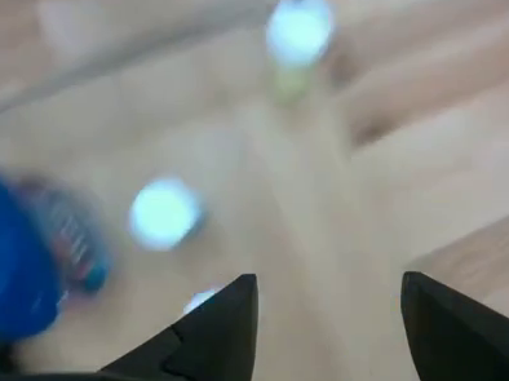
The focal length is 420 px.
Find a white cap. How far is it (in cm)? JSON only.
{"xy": [164, 215], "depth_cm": 18.0}
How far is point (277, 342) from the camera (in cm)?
24.6
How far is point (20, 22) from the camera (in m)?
0.280
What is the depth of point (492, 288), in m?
0.303
